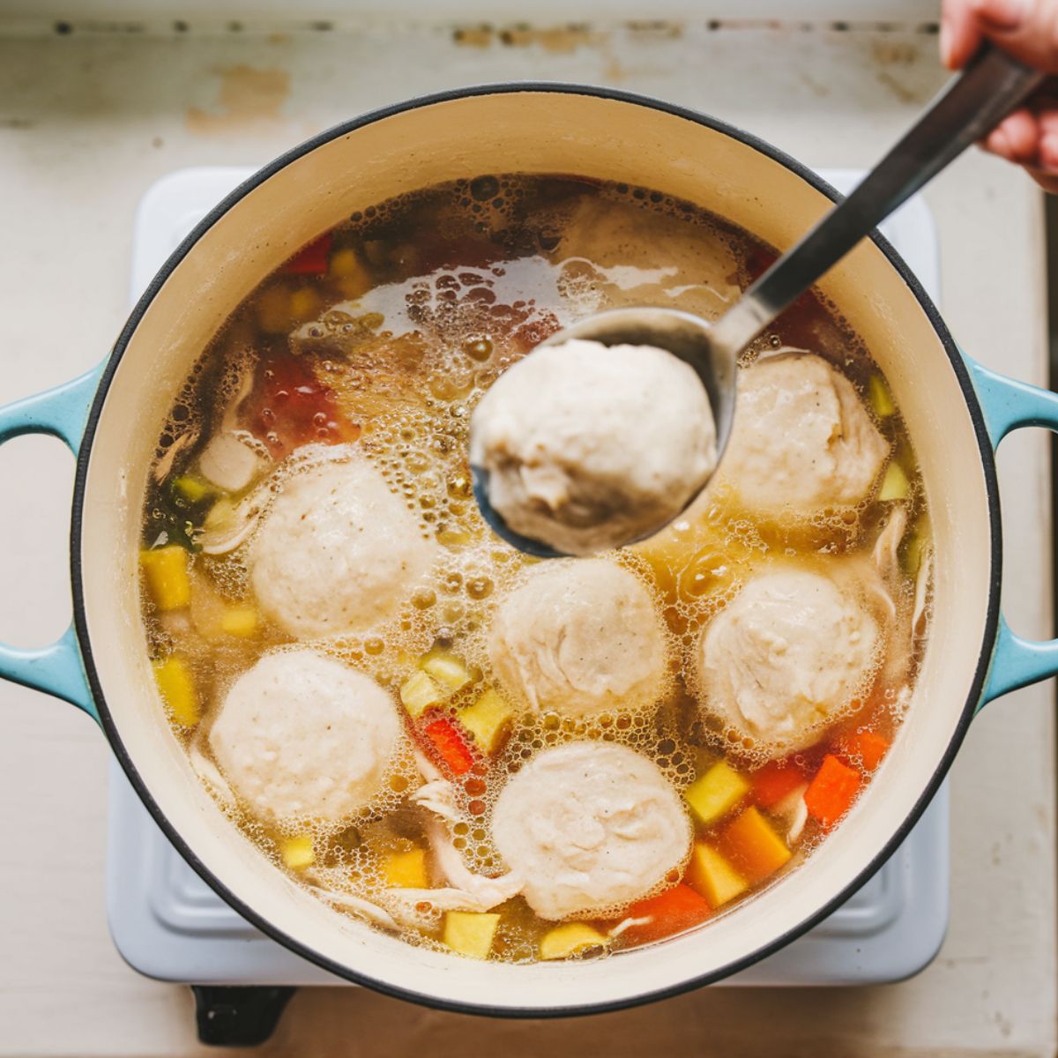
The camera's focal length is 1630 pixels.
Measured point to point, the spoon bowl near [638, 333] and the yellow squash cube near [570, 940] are 0.169 m apart.
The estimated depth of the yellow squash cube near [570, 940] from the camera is 0.452 m.
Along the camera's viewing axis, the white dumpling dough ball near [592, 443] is 0.376 m out.
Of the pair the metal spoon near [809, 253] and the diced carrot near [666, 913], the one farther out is the diced carrot.
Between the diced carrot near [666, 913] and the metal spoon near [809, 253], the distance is 0.190 m.
